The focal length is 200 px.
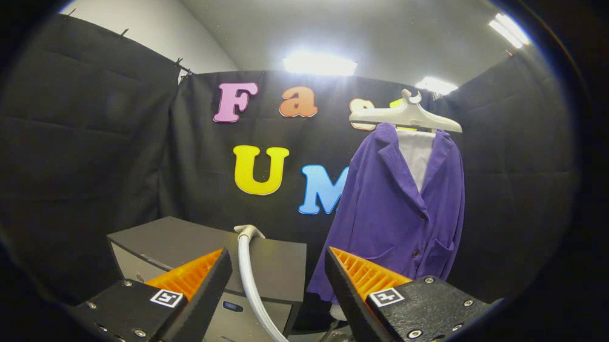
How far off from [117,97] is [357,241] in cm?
128.0

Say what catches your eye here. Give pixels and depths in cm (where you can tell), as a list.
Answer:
- grey boxy cabinet (276,270): 39.4 cm
- black booth wall (85,141)
- pale moulded hanger (406,117)

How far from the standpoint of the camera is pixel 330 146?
1.081 m

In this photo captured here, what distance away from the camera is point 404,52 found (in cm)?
195.6

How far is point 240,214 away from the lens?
3.300 feet

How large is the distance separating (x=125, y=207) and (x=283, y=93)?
1.180 meters

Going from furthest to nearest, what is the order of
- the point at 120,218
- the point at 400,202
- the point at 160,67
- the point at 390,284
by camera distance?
the point at 160,67, the point at 120,218, the point at 400,202, the point at 390,284

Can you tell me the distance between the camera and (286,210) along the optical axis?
103.2 centimetres

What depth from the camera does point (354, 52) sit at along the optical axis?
7.115 feet

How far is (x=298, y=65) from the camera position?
2.531 m

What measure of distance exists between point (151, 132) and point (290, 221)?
999mm

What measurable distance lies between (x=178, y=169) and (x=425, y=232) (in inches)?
46.70

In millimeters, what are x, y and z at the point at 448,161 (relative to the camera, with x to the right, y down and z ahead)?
(416, -28, 459)

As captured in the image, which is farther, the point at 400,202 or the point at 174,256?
the point at 400,202

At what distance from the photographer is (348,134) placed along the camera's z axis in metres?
1.092

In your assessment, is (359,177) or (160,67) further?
(160,67)

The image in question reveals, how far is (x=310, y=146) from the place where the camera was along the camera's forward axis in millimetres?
1079

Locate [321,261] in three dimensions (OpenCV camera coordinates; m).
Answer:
(0.059, 0.309, 0.534)
